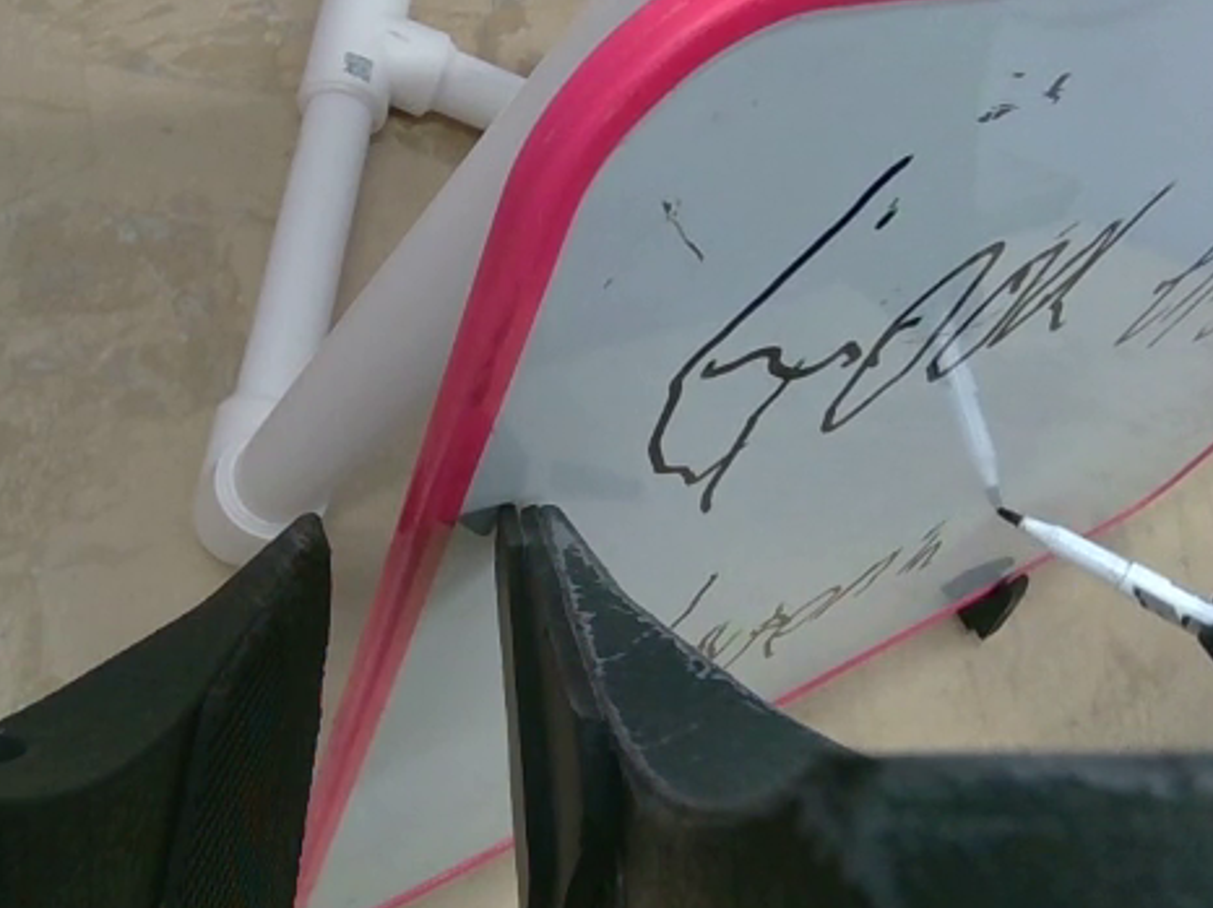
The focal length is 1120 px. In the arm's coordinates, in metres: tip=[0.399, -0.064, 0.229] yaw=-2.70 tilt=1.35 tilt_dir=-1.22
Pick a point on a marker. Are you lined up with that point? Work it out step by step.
Marker: pixel (1198, 617)
Going straight down, the gripper lands at: (431, 526)
Error right in the picture: about 0.237 m
Error up in the picture: about 0.025 m (measured parallel to the ground, though from here the point appears below the landing spot)
Picture right, in the arm's axes = (cos(yaw), sin(yaw)) = (cos(-2.70), sin(-2.70)) = (-0.904, -0.427)
Picture up, in the arm's axes = (-sin(yaw), cos(yaw)) = (0.427, -0.904)
Move = error right * picture right + error up * picture up = 0.237 * (-0.904, -0.427) + 0.025 * (0.427, -0.904) = (-0.204, -0.124) m
Target = tip + move = (0.399, -0.064) + (-0.204, -0.124) = (0.195, -0.188) m
Length of the move = sqrt((-0.204)^2 + (-0.124)^2) = 0.239 m
Lined up (within 0.02 m)? 0.239 >= 0.02, so no
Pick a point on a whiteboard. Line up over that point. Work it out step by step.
Whiteboard: pixel (1084, 149)
Going straight down, the gripper lands at: (431, 526)
Error right in the picture: about 0.077 m
Error up in the picture: about 0.048 m
Picture right, in the arm's axes = (cos(yaw), sin(yaw)) = (cos(-2.70), sin(-2.70)) = (-0.904, -0.427)
Picture up, in the arm's axes = (-sin(yaw), cos(yaw)) = (0.427, -0.904)
Move = error right * picture right + error up * picture up = 0.077 * (-0.904, -0.427) + 0.048 * (0.427, -0.904) = (-0.049, -0.076) m
Target = tip + move = (0.399, -0.064) + (-0.049, -0.076) = (0.350, -0.140) m
Length of the move = sqrt((-0.049)^2 + (-0.076)^2) = 0.090 m
Lined up before moving (within 0.02 m)? 0.090 >= 0.02, so no
